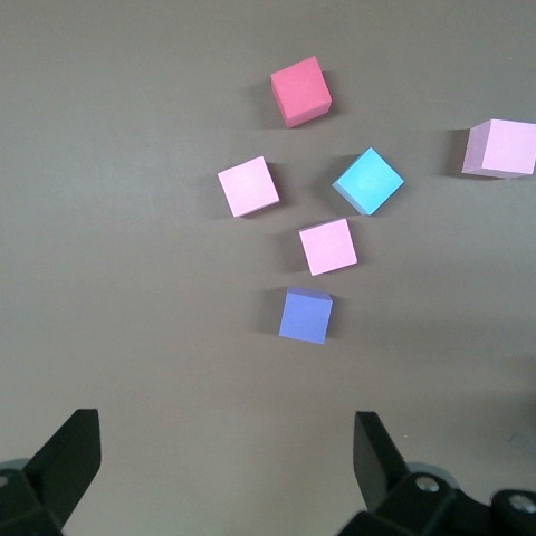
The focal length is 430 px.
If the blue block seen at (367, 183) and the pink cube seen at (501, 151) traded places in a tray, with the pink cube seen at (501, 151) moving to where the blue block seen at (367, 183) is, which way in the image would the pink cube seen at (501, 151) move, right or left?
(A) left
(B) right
(A)
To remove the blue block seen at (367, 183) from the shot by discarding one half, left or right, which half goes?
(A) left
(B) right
(B)
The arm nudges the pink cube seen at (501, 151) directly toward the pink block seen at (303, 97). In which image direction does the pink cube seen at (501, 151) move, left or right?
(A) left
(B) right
(A)
